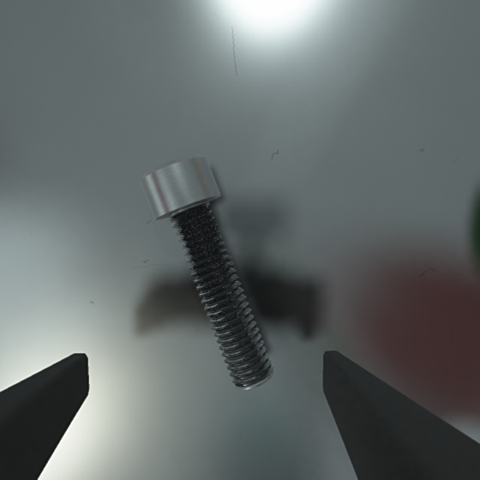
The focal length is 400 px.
Horizontally, point (392, 21) is offset from the gripper to the right.
The forward offset of the bolt seen at (213, 273) from the gripper's fingertips along the approach axis is 1.6 centimetres.
Along the camera's viewing axis, point (405, 383) is 19.5 centimetres out.
Seen from the wrist camera, point (14, 369) is offset from the fingertips by 9.9 centimetres to the left.
Aiming the end effector at the bolt seen at (213, 273) requires, in the camera image, a move up.
